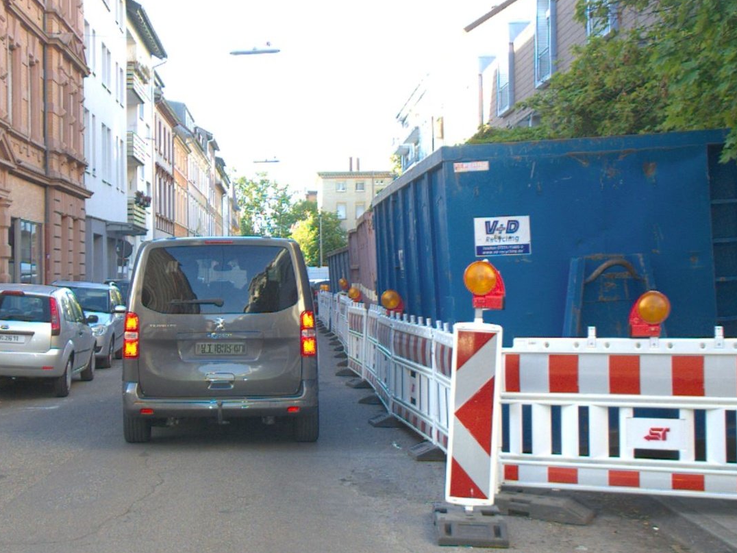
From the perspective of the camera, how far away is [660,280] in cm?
793

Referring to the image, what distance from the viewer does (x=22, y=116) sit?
27.6 meters

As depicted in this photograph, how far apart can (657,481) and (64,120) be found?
27.7 metres

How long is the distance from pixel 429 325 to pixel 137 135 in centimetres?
4237

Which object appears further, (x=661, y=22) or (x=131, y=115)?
(x=131, y=115)

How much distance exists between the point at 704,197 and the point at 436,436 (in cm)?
298

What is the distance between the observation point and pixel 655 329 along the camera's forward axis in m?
9.16

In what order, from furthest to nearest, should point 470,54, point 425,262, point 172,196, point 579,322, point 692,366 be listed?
point 172,196 → point 470,54 → point 425,262 → point 579,322 → point 692,366

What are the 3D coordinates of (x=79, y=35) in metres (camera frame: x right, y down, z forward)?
(-8.99, -7.14, 33.67)

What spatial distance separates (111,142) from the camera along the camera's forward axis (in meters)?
42.2

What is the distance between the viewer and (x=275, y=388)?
9.67 meters

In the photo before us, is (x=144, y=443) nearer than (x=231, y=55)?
Yes

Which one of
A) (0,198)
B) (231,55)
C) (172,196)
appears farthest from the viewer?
(172,196)

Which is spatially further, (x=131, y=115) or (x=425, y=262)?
(x=131, y=115)

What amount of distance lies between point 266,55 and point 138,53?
23109 mm

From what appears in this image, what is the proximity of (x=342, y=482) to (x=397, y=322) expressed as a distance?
361 centimetres

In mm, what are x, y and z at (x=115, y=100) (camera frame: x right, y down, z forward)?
(-10073, -6681, 43292)

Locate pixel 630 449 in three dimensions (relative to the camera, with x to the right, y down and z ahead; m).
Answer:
(2.26, 1.43, 9.90)

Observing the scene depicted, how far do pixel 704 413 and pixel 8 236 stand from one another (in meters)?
19.7

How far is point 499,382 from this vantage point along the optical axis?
702 centimetres

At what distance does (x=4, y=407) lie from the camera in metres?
13.9

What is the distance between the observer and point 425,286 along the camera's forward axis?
1093cm

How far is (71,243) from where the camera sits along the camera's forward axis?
32.5m
